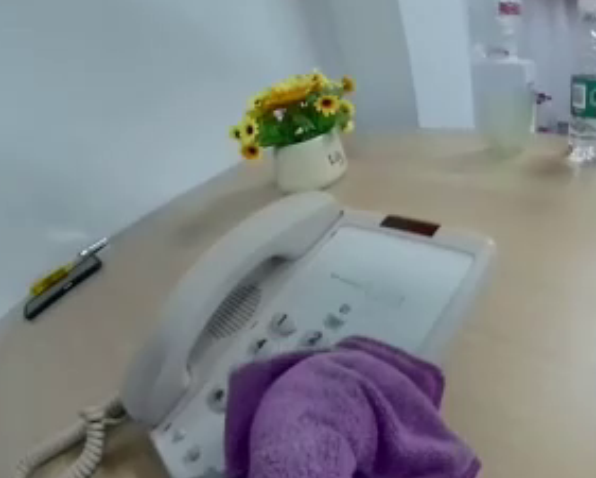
Question: I need to know which is nearer the camera, the spot at (62, 194) or the spot at (524, 294).
Answer: spot at (524, 294)

Question: Quick one: depth of the spot at (327, 156)? Answer in cm. Just the number.
Answer: 52.0

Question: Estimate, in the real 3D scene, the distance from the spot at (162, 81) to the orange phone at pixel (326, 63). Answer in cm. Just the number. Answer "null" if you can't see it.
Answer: null

Question: handset visible? Yes or no?
Answer: yes

Question: the depth at the desk phone at pixel (327, 285)? Answer in cm. Just the number. Answer "null" if you can't see it.
Answer: 19.0

Question: Locate the purple cloth and estimate the distance from the camera (cm). Answer "null" if you can't see it.
Answer: (338, 425), 9.1cm

